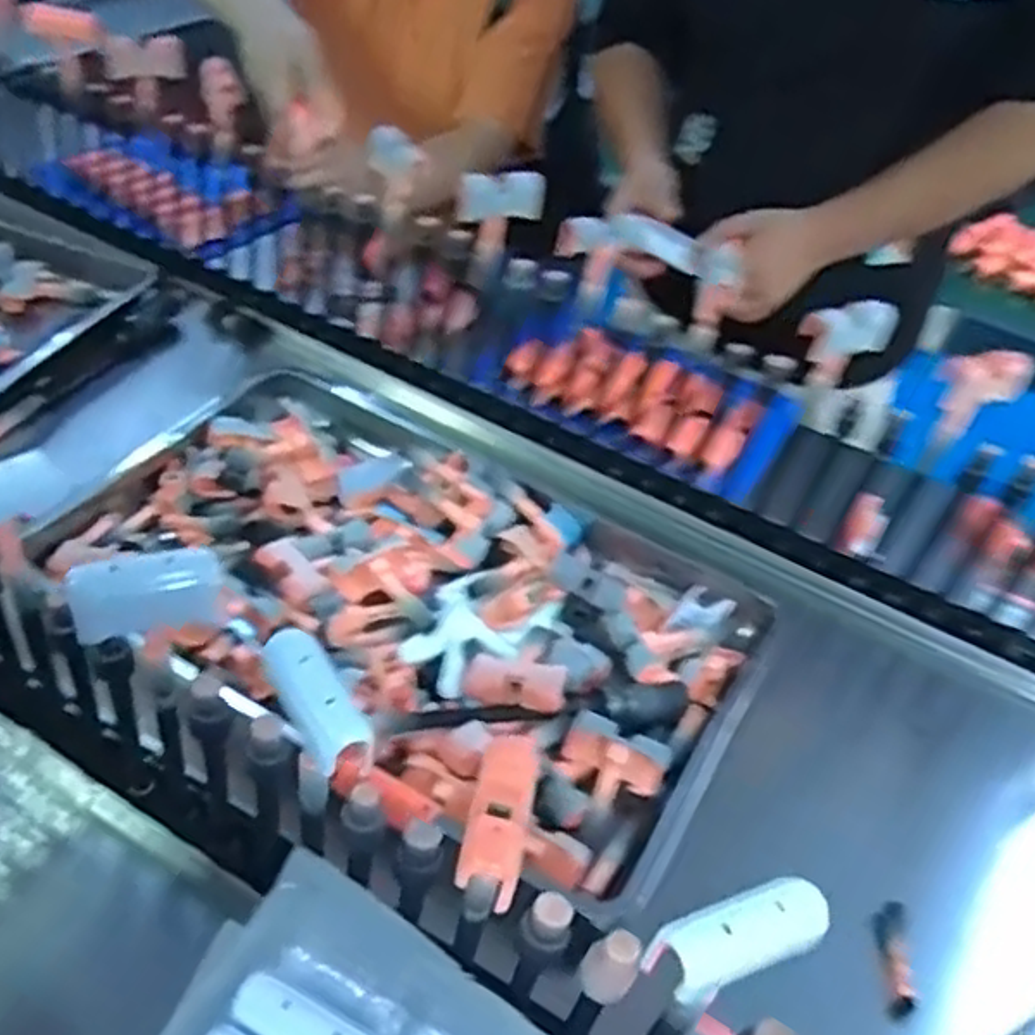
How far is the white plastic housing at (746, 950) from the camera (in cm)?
41.3
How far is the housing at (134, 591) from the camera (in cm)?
52.1
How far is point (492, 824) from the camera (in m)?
0.44
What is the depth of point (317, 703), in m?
0.47
